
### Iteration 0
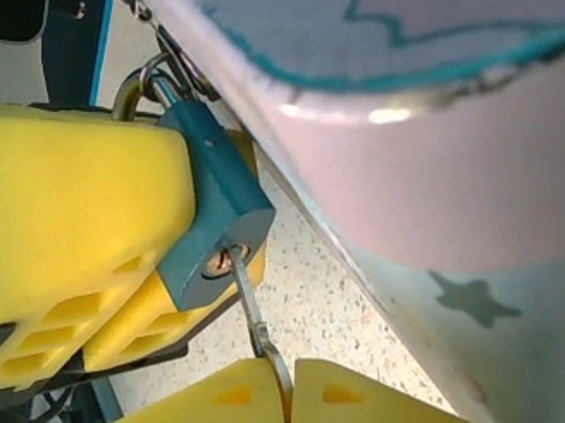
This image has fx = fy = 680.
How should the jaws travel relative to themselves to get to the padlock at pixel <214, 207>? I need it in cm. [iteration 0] left 1.1 centimeters; up 2.0 centimeters; forward 1.7 centimeters

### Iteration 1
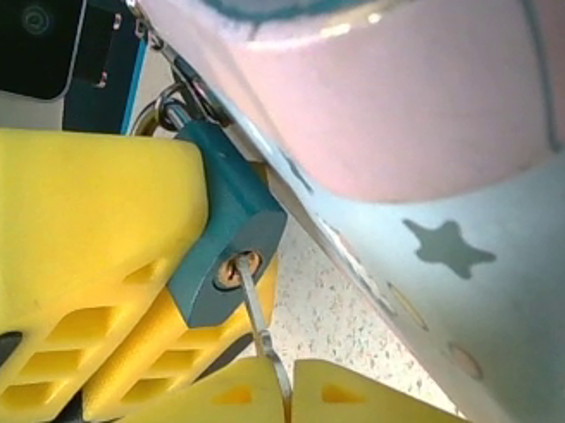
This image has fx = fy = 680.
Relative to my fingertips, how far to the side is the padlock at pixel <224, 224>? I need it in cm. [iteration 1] left 1.0 centimeters

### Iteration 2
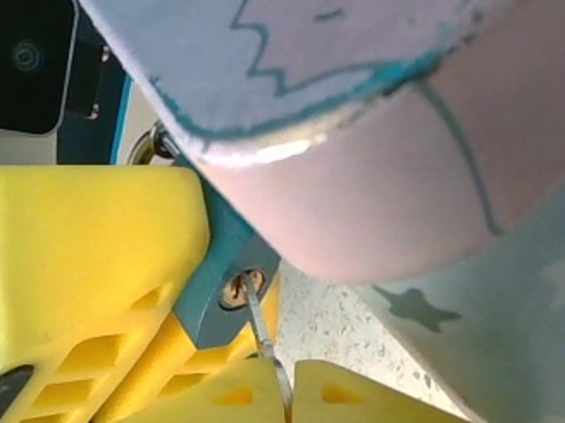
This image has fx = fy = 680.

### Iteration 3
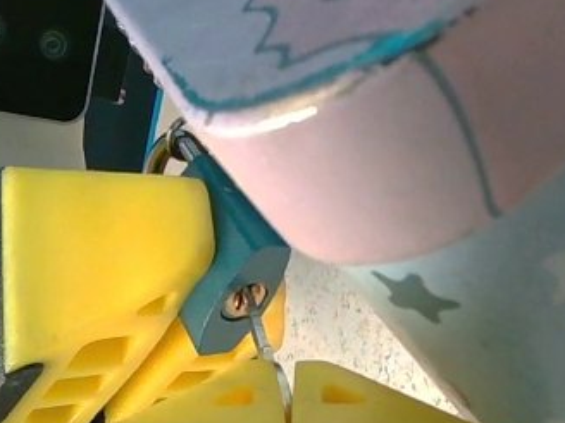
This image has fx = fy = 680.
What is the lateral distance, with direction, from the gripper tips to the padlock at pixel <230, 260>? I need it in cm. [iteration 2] left 0.9 centimeters
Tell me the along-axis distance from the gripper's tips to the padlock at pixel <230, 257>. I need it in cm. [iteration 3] 1.8 centimeters
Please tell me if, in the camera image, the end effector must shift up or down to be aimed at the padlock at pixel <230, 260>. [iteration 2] up
